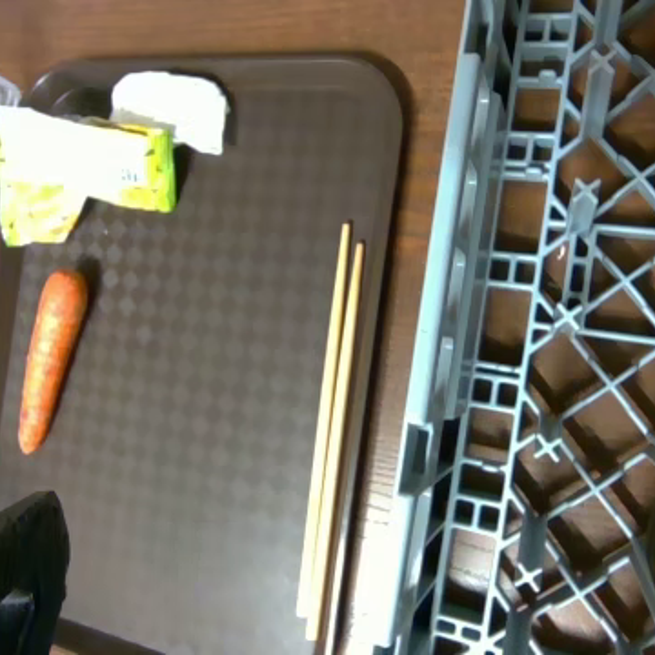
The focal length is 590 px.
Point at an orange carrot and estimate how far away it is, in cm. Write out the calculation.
Position in the image: (64, 292)
Edge pixels: (20, 445), (72, 271)
Apparent size = sqrt((72 - 20)**2 + (445 - 271)**2) = 182 px
Physical size ~ 13.1 cm
Depth = focal length * physical size / apparent size = 590 * 13.1 / 182 = 42.5 cm
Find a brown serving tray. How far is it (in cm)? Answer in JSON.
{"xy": [173, 461], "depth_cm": 39.4}
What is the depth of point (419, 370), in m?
0.248
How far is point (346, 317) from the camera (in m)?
0.358
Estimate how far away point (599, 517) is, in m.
0.311
